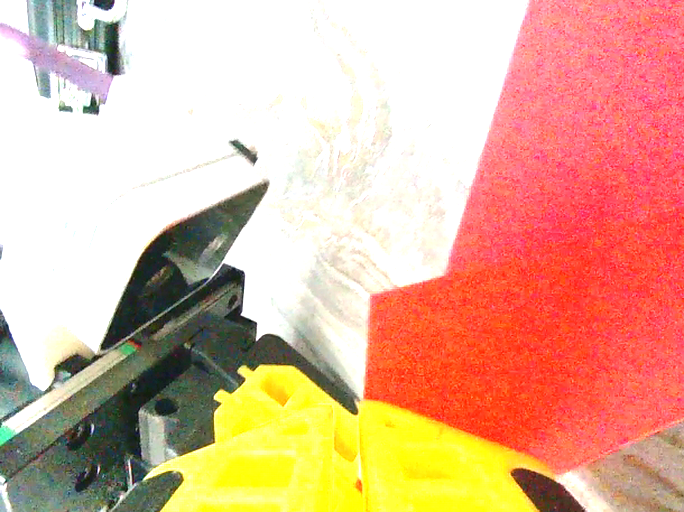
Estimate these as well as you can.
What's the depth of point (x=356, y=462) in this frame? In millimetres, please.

126

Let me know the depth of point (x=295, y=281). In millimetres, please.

176

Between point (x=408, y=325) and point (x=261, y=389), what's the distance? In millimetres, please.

65

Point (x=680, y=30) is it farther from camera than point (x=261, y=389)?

No

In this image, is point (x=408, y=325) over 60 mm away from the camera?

Yes

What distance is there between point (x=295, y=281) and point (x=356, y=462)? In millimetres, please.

74

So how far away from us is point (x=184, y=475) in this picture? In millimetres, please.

63

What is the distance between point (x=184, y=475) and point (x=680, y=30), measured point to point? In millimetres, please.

101

